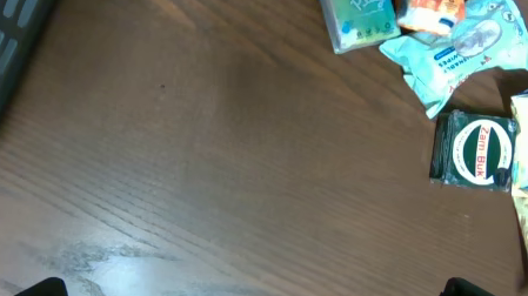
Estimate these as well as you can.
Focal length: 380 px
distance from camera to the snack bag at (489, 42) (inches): 12
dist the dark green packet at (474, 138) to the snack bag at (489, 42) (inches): 3
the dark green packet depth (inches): 13
